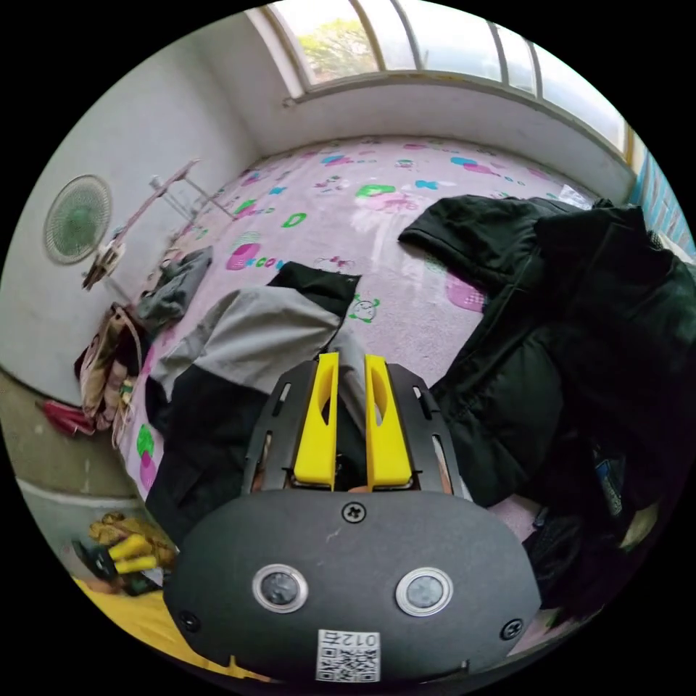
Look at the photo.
the point at x=442, y=352 vs the point at x=488, y=475 farther ... The point at x=442, y=352
the point at x=466, y=238 depth value ... 365 mm
camera-to-point at x=397, y=442 distance ... 69 mm
camera-to-point at x=438, y=305 distance ... 373 mm
the point at x=460, y=459 / the point at x=397, y=442 distance ... 247 mm
the point at x=526, y=291 depth from viewpoint ... 228 mm
the point at x=460, y=459 depth from viewpoint ... 239 mm
real distance the point at x=442, y=352 to the point at x=526, y=291 ... 176 mm
